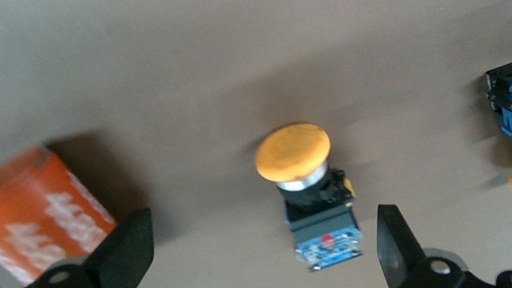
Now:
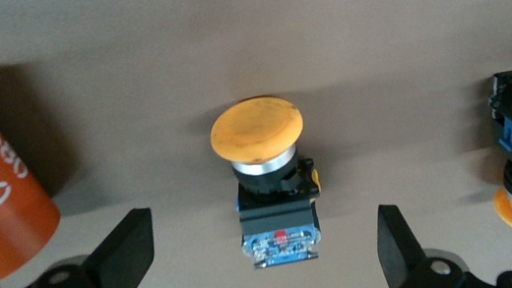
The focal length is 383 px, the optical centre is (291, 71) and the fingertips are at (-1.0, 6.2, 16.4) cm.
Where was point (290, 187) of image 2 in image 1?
[328, 196]
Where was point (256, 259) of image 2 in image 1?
[309, 264]
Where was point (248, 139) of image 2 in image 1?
[287, 161]
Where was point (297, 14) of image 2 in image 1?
[309, 52]
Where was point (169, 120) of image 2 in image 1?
[219, 155]
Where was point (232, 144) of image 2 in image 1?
[275, 167]
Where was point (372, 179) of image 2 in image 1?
[400, 178]
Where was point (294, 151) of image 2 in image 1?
[327, 166]
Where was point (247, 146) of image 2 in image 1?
[287, 168]
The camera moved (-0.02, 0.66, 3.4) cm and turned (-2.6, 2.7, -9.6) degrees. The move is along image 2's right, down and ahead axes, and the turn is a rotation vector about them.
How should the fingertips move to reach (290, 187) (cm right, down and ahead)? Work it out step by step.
Match in image 1: (328, 196)
Lens distortion: small
Corrected for the turn = (328, 196) rotated by (2.6, -2.7, 9.6) degrees = (290, 180)
Shift in y = 180 - 187 = -7 px, too small to triangulate
Depth ≈ 16.6 cm
Right of the camera = (x - centre x) × depth / focal length = (290 - 291) × 16.6 / 383 = 0.0 cm
Down from the camera = (y - centre y) × depth / focal length = (187 - 71) × 16.6 / 383 = 5.0 cm
Offset = (right, down, depth) - fingertips = (0.0, 5.0, 16.6) - (-1.0, 6.2, 16.4) = (1.0, -1.2, 0.2) cm
Between the fingers? maybe
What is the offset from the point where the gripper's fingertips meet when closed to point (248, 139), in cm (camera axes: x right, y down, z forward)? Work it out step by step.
Match in image 1: (287, 161)
Lens distortion: small
Corrected for the turn = (287, 161) rotated by (2.6, -2.7, 9.6) degrees = (256, 140)
Shift in x = 256 - 248 = 8 px, too small to triangulate
Depth ≈ 15.3 cm
Right of the camera = (x - centre x) × depth / focal length = (248 - 291) × 15.3 / 383 = -1.7 cm
Down from the camera = (y - centre y) × depth / focal length = (139 - 71) × 15.3 / 383 = 2.7 cm
Offset = (right, down, depth) - fingertips = (-1.7, 2.7, 15.3) - (-1.0, 6.2, 16.4) = (-0.7, -3.5, -1.1) cm
Between the fingers? no
